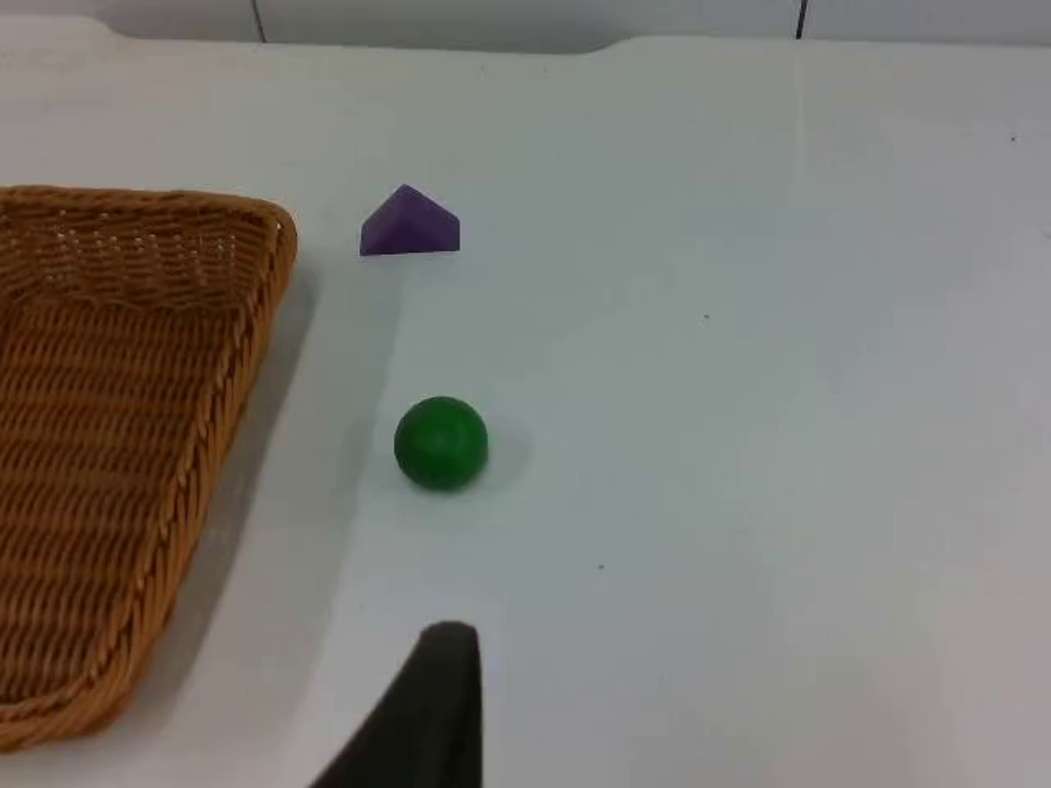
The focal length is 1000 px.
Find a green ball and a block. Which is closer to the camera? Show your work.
Green ball: at (439, 445), depth ≈ 44.7 cm
Block: at (408, 222), depth ≈ 57.3 cm
Depths: 44.7 < 57.3
Closer: green ball
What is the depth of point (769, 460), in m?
0.476
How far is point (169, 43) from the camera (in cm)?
76.8
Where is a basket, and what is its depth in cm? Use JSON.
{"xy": [99, 411], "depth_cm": 50.7}
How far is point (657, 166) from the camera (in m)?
0.638
